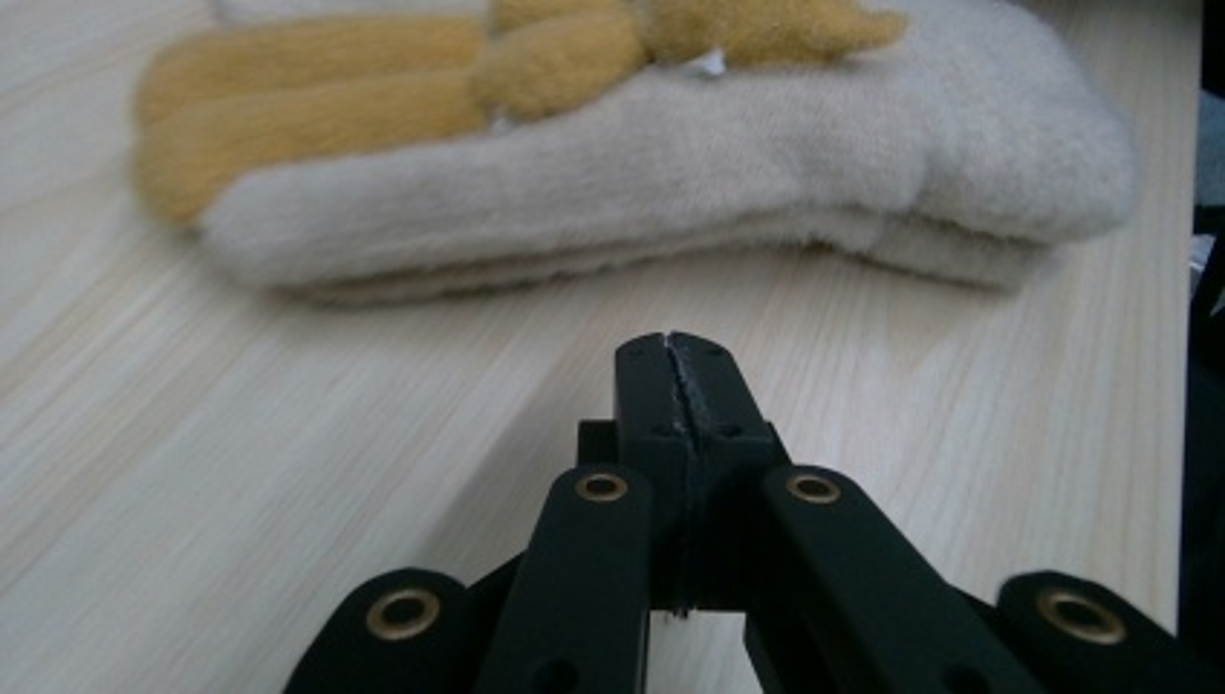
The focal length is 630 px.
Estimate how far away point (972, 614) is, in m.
0.051
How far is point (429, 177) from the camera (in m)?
0.122
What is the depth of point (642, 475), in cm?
7.1
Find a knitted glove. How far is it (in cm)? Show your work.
Position in the image: (934, 154)
Edge pixels: (349, 157), (1129, 139)
Span in pixels = √((1129 − 349)² + (157 − 139)²) = 780 px
Actual span ≈ 16.3 cm
Distance from the camera = focal length × actual span / span in pixels = 630 × 16.3 / 780 = 13.2 cm
